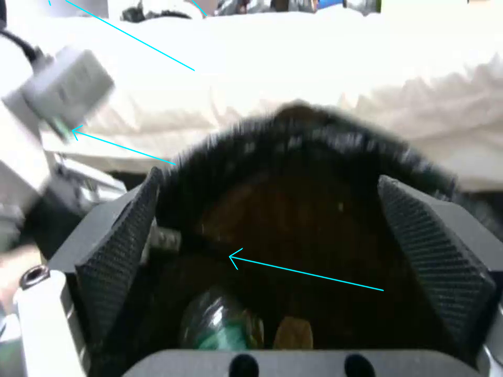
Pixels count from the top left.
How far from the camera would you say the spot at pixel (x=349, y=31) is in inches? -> In this image, the depth of the spot at pixel (x=349, y=31) is roughly 16.5in.
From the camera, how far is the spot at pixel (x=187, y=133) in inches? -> The estimated depth of the spot at pixel (x=187, y=133) from the camera is 18.3in.
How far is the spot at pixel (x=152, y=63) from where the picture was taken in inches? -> Seen from the camera, the spot at pixel (x=152, y=63) lies at a depth of 18.5in.
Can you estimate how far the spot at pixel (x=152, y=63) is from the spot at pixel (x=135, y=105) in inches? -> The spot at pixel (x=135, y=105) and the spot at pixel (x=152, y=63) are 2.6in apart.
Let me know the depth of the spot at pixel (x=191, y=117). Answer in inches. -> Along the camera's viewing axis, the spot at pixel (x=191, y=117) is 18.0in out.
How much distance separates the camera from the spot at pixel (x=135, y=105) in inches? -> Measured from the camera, the spot at pixel (x=135, y=105) is 18.4in away.
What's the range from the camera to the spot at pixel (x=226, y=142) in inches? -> Measured from the camera, the spot at pixel (x=226, y=142) is 7.3in away.
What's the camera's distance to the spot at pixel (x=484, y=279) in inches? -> The spot at pixel (x=484, y=279) appears at a camera distance of 2.7in.
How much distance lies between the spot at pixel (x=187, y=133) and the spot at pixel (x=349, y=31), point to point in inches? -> A straight line from the spot at pixel (x=187, y=133) to the spot at pixel (x=349, y=31) would be 12.1in long.
